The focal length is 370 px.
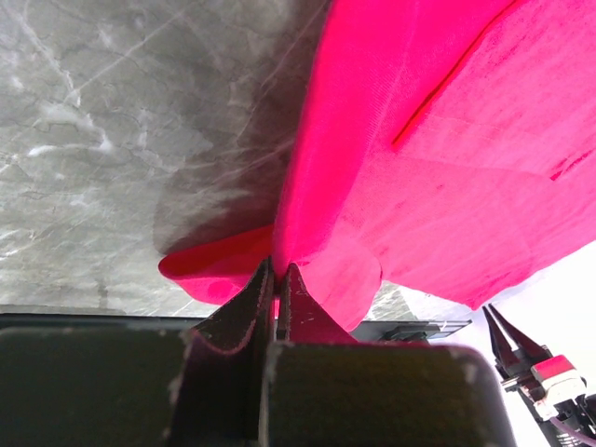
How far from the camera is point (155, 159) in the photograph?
0.441 feet

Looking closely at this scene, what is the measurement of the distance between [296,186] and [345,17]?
5.7 centimetres

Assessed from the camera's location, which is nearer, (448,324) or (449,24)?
(449,24)

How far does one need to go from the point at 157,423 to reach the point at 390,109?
5.86 inches

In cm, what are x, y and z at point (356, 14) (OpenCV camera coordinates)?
(1.7, -5.9, 10.0)

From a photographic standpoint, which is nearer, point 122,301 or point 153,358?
point 153,358

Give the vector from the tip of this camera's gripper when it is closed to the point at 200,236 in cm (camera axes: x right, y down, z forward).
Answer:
(-4.2, -1.3, 3.4)

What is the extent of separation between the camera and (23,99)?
10.1cm

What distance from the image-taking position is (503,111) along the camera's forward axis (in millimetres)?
181

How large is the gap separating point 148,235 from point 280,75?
9.5 centimetres

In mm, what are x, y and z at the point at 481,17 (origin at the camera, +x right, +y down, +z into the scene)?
(67, -76, 131)

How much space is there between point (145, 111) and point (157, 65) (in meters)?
0.017

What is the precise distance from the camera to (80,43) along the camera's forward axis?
0.311ft

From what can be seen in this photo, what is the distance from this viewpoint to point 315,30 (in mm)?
116

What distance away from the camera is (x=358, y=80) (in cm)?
10.9

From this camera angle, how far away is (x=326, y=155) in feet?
0.418

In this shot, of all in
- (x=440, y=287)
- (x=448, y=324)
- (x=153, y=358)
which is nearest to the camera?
(x=153, y=358)

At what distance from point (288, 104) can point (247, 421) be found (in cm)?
10.7

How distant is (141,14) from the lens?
94mm

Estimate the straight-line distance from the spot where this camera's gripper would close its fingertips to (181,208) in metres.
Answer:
0.053

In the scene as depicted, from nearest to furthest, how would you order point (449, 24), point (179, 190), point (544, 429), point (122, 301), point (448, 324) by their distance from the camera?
point (449, 24) < point (179, 190) < point (122, 301) < point (544, 429) < point (448, 324)

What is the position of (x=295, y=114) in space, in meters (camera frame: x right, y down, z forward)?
(0.000, -0.043, 0.141)

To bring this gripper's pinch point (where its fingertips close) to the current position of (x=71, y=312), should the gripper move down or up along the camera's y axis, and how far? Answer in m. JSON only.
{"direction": "down", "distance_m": 0.030}

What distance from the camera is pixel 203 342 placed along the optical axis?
0.133ft

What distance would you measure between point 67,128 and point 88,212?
0.042m

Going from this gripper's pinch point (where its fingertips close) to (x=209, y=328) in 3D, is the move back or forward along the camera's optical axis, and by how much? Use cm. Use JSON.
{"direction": "back", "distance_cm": 6.9}

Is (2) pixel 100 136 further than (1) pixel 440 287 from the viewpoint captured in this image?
No
